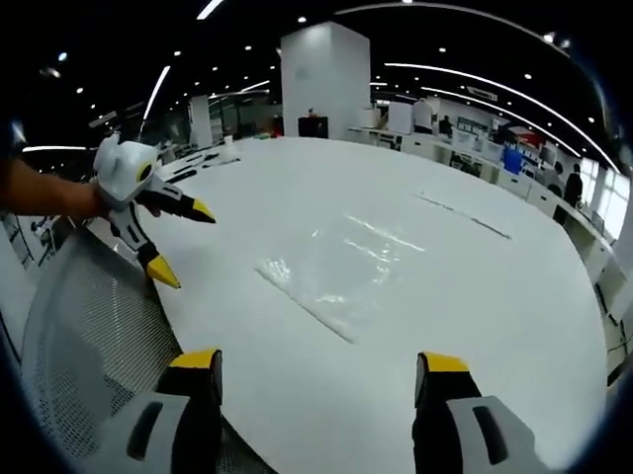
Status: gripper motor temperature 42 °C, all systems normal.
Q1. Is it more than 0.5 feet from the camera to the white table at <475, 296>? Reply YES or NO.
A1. YES

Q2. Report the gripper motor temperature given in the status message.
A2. 42 °C

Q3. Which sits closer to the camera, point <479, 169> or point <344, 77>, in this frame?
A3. Point <344, 77>, by the look of it.

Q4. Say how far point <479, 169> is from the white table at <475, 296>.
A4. About 13.1 feet, straight-line.

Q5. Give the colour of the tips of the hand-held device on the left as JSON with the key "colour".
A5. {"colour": "yellow"}

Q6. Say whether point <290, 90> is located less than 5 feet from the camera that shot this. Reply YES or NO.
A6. NO

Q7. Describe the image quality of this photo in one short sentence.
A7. The image is somewhat soft, with strong wide-angle distortion and dark corners.

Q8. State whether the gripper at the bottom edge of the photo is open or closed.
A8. It is open

